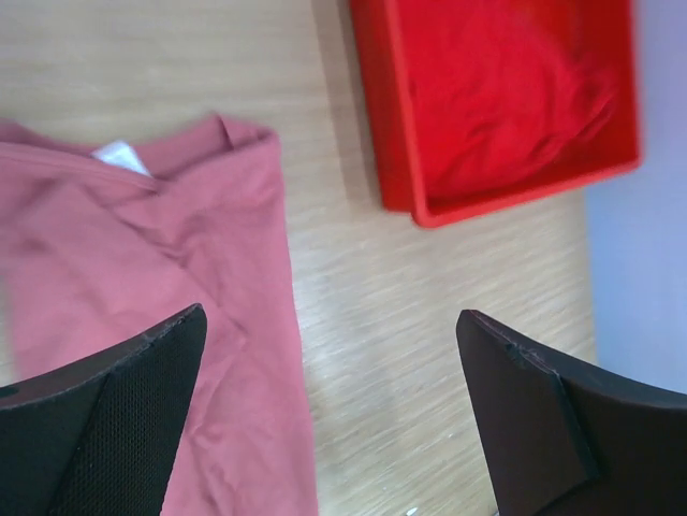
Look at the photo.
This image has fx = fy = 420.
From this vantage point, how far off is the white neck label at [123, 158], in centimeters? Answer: 34.0
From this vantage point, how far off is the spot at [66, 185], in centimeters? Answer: 32.0
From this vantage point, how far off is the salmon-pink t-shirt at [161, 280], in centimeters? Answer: 35.9
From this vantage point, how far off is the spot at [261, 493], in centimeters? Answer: 41.6
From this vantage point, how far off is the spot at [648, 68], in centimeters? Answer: 58.6
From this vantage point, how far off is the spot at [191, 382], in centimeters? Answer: 13.3
